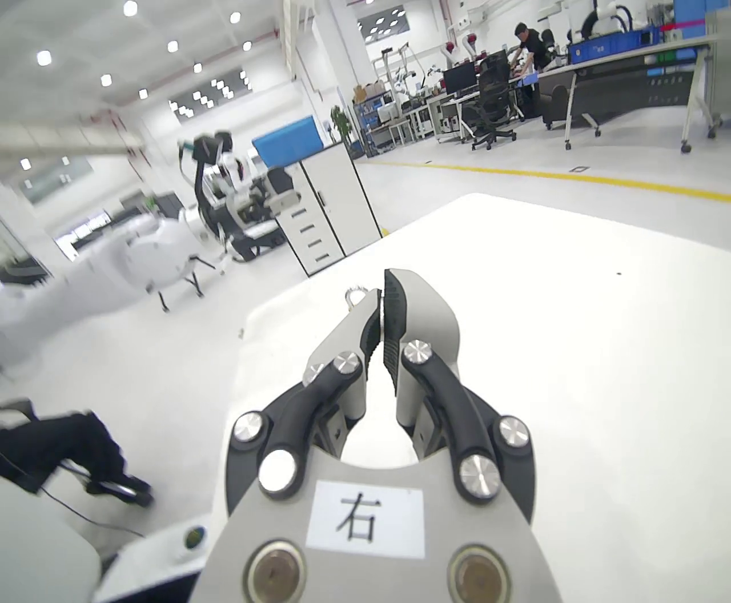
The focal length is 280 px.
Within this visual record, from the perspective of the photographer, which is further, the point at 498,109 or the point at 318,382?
the point at 498,109

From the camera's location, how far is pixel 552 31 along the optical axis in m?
3.099

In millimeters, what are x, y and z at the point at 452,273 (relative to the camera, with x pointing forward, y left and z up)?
(416, -128, 19)

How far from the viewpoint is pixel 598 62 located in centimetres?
196.3

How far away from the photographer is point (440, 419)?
7.2 centimetres

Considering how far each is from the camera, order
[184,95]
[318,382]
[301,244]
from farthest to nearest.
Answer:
1. [184,95]
2. [301,244]
3. [318,382]

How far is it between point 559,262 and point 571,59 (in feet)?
10.250

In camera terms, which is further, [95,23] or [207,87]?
[207,87]

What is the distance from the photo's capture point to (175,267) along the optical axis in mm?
421

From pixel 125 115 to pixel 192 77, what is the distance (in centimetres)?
141.6

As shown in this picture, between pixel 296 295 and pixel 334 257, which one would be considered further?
pixel 334 257

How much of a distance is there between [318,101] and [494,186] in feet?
14.823

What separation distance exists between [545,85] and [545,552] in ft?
14.254

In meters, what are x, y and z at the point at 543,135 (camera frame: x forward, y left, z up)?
(3.265, -2.141, 1.838)

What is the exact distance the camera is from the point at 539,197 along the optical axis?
6.705ft

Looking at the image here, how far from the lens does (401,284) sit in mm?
110

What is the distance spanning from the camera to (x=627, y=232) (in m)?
0.331

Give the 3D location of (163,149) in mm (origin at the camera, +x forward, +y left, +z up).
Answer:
(5004, 3916, 2604)

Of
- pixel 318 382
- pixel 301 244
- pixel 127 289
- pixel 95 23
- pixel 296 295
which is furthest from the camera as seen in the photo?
pixel 95 23

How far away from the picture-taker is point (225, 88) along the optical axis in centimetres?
503.8

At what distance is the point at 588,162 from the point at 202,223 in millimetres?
2876

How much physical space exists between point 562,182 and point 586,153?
57.1 cm

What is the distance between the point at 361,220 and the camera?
2120 millimetres
